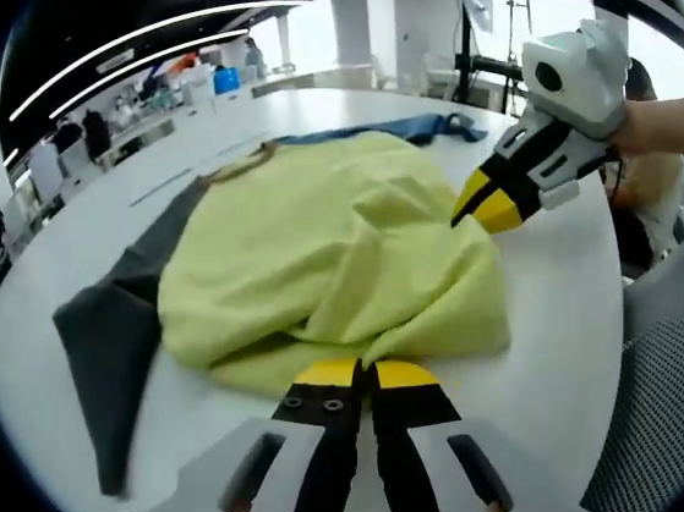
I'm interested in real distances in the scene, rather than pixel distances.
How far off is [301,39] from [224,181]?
550.7cm

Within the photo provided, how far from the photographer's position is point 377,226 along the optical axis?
0.172m

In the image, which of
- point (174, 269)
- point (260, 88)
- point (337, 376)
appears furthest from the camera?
point (260, 88)

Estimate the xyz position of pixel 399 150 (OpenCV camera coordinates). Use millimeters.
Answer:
(62, -116, 263)

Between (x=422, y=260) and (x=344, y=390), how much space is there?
9.3 cm

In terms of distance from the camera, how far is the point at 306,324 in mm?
132

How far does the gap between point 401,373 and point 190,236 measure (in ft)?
0.712

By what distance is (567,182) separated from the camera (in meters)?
0.114

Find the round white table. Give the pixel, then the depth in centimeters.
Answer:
(548, 303), 12.7 centimeters

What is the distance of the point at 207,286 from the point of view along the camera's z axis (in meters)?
0.163

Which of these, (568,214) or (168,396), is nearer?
(168,396)

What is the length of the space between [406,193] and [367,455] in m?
0.170

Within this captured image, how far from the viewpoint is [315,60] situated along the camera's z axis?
3949 millimetres

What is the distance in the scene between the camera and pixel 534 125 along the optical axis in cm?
13.8

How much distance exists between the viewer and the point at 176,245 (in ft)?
0.687

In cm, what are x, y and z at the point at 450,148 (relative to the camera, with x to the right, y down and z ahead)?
(14.6, -14.7, 30.9)

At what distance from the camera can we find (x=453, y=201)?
0.198m

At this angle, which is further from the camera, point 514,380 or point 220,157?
point 220,157
